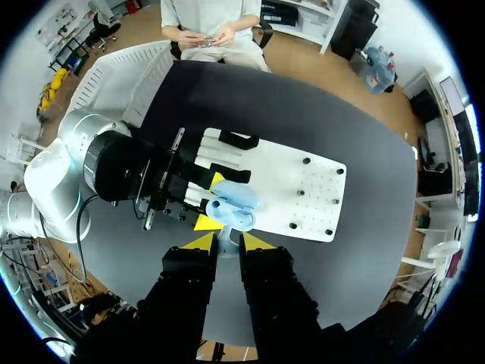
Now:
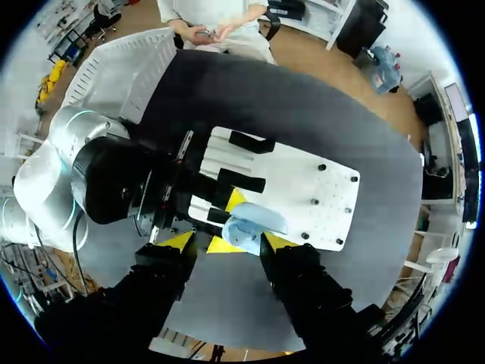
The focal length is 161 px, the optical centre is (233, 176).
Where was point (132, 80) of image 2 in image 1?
[134, 88]
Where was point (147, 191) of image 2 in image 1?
[146, 176]
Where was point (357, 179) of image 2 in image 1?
[343, 171]
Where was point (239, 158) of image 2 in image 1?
[228, 155]
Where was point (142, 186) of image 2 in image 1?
[142, 173]
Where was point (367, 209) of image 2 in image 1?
[356, 201]
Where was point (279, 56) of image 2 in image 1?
[272, 62]
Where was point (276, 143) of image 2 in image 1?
[260, 140]
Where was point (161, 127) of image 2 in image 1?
[160, 129]
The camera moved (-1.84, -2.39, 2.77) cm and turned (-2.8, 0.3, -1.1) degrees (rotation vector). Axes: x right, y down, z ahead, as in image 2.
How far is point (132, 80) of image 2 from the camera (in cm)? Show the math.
Match in image 1: (134, 88)
Lens distortion: too large to triangulate
Estimated depth ≈ 20.3 cm
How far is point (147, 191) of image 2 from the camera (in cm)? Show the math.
Match in image 1: (146, 176)
Lens distortion: too large to triangulate
Estimated depth ≈ 13.8 cm
